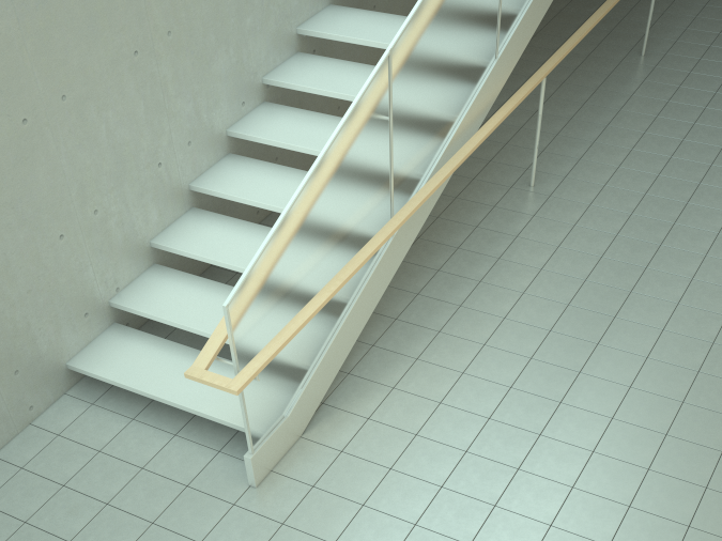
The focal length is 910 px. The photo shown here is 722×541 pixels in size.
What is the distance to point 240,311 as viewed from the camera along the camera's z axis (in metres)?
4.58

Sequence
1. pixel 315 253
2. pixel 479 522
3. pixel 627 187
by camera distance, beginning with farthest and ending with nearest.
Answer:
pixel 627 187, pixel 315 253, pixel 479 522

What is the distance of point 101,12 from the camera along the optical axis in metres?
5.68

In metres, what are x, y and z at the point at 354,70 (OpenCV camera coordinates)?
(-0.05, -1.32, 7.19)

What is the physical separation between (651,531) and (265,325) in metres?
2.28

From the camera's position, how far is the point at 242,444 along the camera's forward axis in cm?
535

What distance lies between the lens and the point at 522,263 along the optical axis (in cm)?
685

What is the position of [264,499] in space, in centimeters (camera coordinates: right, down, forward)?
(-54, 122, 495)

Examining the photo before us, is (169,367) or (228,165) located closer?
(169,367)

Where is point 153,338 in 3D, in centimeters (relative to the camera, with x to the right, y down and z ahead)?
(-132, 42, 598)

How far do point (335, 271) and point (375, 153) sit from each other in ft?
2.18

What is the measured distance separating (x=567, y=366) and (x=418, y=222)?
51.8 inches

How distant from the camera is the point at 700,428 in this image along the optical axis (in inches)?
209

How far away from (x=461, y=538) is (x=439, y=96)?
8.98ft

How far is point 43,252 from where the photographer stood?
551cm

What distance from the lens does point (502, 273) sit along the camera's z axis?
6752mm

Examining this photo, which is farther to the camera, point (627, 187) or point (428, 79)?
point (627, 187)

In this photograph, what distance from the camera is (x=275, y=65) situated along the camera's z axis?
7.29 meters

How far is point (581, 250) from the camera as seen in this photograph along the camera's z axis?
22.8 feet

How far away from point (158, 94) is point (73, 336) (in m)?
1.55

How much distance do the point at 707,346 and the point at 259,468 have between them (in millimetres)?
2972

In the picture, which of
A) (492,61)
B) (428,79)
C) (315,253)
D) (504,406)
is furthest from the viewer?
(492,61)

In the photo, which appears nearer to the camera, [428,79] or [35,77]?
[35,77]
